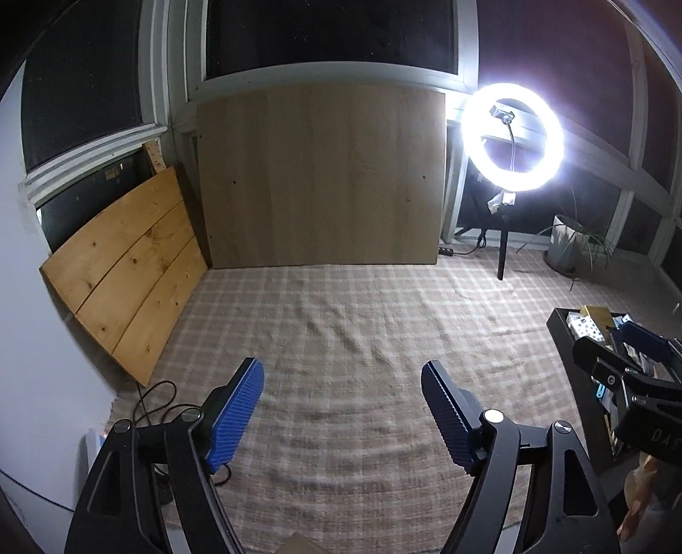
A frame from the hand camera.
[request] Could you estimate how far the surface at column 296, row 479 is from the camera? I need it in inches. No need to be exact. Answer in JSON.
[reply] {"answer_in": 10}
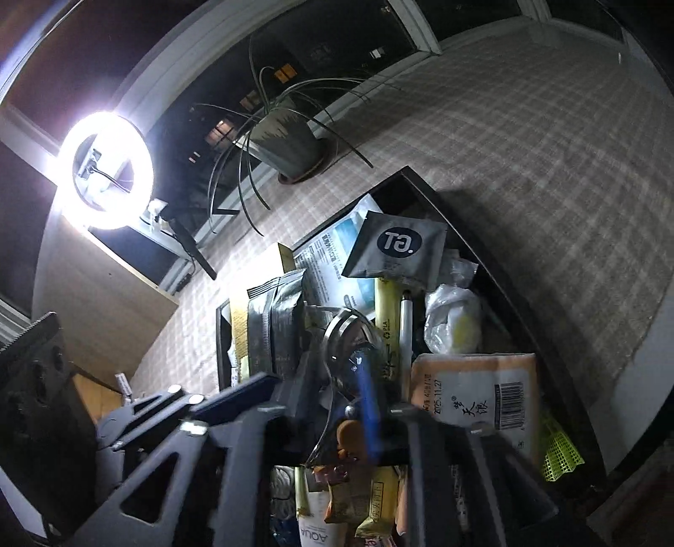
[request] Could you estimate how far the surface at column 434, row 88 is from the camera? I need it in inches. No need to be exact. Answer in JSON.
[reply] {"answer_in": 15}
